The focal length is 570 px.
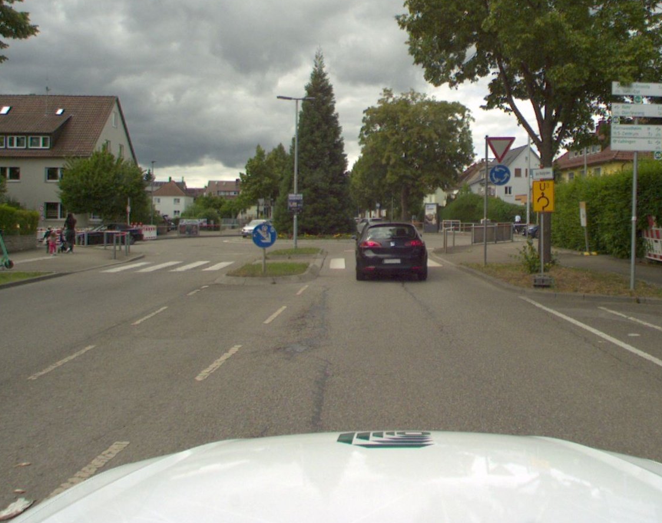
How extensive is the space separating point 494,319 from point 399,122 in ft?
176

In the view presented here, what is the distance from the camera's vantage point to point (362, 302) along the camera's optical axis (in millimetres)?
10207

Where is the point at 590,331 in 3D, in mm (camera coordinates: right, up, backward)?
(3358, -886, -7193)

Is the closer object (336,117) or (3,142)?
(336,117)

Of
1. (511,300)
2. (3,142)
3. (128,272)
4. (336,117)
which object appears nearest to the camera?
(511,300)

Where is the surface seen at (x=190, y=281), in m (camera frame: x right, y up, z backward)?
(-3.35, -0.45, -14.30)

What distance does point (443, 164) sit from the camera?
5999 centimetres

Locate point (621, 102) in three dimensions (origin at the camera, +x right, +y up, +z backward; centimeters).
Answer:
(561, 301, -1038)

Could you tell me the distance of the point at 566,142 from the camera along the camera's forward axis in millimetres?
13277

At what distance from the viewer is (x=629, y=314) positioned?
839cm

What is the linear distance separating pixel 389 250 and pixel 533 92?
530 centimetres

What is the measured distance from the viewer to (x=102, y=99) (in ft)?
174

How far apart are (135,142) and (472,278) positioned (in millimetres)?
51286

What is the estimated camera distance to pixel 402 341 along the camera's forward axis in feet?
22.9

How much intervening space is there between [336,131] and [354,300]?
2938cm

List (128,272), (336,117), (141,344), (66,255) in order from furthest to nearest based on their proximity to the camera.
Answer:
1. (336,117)
2. (66,255)
3. (128,272)
4. (141,344)

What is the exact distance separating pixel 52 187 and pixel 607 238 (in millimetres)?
45406

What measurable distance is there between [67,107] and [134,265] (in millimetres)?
40201

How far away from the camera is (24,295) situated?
12.4 metres

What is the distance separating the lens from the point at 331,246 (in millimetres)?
28936

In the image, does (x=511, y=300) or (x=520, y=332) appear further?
(x=511, y=300)

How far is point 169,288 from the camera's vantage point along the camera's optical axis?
42.5 feet
